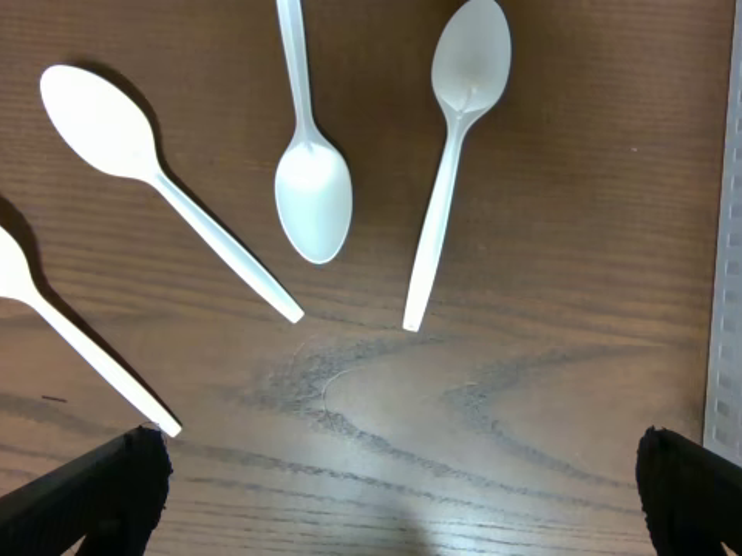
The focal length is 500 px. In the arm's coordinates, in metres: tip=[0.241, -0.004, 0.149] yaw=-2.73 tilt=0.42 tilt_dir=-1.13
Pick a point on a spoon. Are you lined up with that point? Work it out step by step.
Spoon: pixel (99, 121)
Going straight down, the gripper lands at: (399, 334)
Offset right in the image ≈ -0.148 m
Offset up in the image ≈ 0.105 m
Image right, in the arm's axes = (cos(yaw), sin(yaw)) = (cos(-2.73), sin(-2.73)) = (-0.916, -0.400)
Image up, in the arm's axes = (-sin(yaw), cos(yaw)) = (0.400, -0.916)
Move = offset right × image right + offset up × image up = -0.148 × (-0.916, -0.400) + 0.105 × (0.400, -0.916) = (0.178, -0.037) m
Goal = tip + move = (0.241, -0.004) + (0.178, -0.037) = (0.419, -0.041) m
Length of the move = √(0.178² + (-0.037)²) = 0.182 m
Lined up (within 0.02 m)? 0.182 ≥ 0.02, so no
